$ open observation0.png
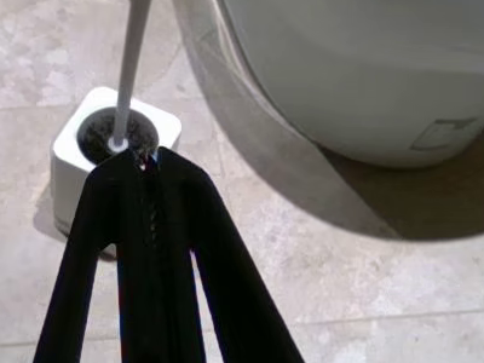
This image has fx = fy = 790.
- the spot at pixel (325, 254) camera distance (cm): 87.3
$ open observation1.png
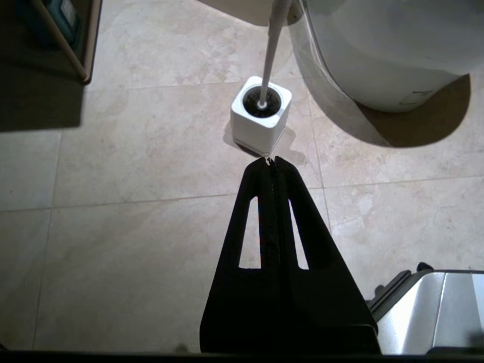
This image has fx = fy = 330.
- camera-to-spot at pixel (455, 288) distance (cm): 41.5
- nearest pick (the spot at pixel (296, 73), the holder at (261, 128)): holder at (261, 128)
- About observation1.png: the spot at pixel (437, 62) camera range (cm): 57.9
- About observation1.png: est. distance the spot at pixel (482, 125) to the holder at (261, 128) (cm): 56.8
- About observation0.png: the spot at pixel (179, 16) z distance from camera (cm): 104.7
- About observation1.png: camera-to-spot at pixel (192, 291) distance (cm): 65.7
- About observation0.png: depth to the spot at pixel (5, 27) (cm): 98.6
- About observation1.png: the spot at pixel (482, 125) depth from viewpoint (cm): 79.5
